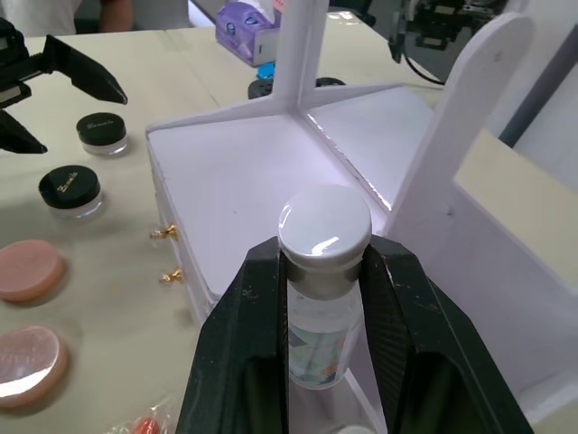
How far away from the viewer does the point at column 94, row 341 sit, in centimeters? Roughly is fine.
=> The depth is 27 cm.
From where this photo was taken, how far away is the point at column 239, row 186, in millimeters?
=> Maybe 239 mm.
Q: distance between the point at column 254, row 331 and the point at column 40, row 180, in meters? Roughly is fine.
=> I get 0.41 m.
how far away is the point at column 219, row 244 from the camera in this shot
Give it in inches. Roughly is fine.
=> The camera is 8 in from the point at column 219, row 244.
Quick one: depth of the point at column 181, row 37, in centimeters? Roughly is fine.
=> Looks like 65 cm.
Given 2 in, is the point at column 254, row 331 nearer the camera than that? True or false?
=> false
